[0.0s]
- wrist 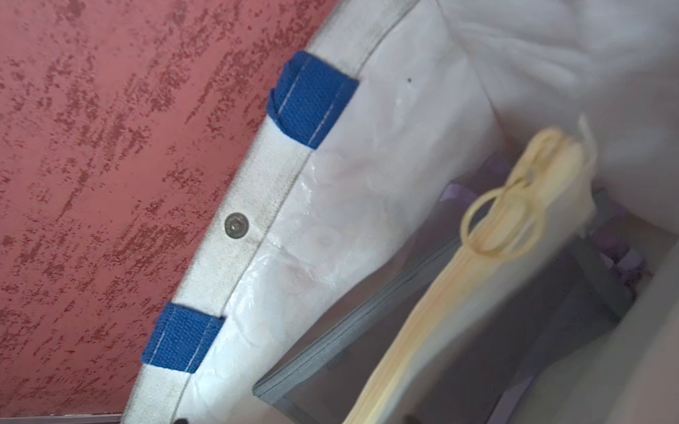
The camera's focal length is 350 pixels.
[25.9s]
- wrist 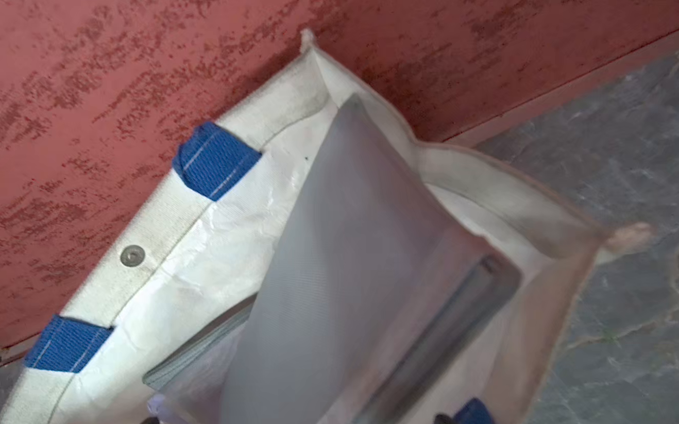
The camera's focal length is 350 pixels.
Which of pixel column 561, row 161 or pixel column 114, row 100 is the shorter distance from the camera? Pixel column 114, row 100
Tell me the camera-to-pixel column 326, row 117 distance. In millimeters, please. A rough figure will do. 196 millimetres
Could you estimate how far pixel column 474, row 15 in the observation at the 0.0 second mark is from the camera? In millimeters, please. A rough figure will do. 175 millimetres
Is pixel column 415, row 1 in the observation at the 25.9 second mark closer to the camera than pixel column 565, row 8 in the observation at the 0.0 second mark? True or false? False
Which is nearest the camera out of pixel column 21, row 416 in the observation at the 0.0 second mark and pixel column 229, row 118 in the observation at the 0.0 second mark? Pixel column 229, row 118 in the observation at the 0.0 second mark
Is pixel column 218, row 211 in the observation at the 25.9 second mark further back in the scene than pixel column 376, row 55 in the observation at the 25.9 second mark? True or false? False
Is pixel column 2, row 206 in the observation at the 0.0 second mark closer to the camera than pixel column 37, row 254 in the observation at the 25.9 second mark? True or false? True
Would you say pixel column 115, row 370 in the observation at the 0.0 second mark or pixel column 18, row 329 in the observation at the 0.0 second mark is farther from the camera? Pixel column 115, row 370 in the observation at the 0.0 second mark
